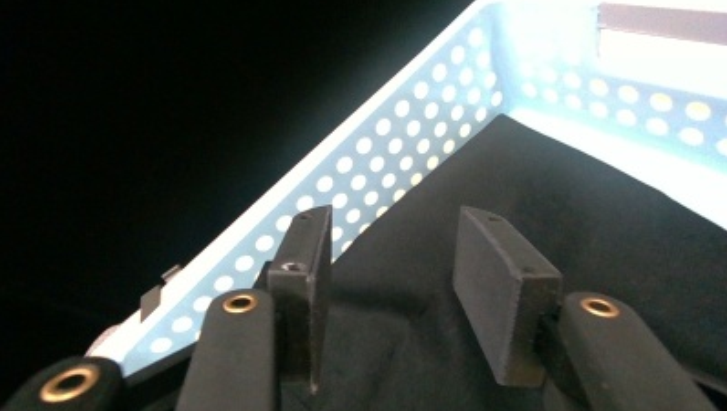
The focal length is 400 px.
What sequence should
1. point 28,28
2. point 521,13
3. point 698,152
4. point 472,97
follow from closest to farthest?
point 698,152 < point 521,13 < point 472,97 < point 28,28

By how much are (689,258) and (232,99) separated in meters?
0.883

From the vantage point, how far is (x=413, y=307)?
18.4 cm

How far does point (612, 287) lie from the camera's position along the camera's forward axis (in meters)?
0.171

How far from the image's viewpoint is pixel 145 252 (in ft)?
3.315

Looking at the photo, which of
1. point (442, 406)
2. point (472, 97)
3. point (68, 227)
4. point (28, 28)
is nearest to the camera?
point (442, 406)

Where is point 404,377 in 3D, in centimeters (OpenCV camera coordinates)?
(1.8, 7.4, 17.1)

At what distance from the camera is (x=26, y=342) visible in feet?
3.260

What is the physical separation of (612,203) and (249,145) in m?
0.883

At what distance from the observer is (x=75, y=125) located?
0.773 meters

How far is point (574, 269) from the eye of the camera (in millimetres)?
181

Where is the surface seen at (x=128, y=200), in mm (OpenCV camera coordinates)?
(-548, -13, 912)

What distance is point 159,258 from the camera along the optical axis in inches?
40.92

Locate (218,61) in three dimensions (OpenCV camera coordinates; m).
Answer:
(-0.307, -0.305, 0.832)

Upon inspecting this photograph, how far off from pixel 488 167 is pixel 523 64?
2.67 inches

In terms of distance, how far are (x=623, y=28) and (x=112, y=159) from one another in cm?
93.7

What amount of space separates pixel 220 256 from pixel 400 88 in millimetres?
132

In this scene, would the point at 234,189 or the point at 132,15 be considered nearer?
the point at 132,15

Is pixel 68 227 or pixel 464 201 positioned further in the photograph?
pixel 68 227

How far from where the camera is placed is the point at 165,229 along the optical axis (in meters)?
0.997

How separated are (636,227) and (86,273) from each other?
45.13 inches

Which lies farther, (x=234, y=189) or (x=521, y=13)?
(x=234, y=189)

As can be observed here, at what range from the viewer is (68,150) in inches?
31.23
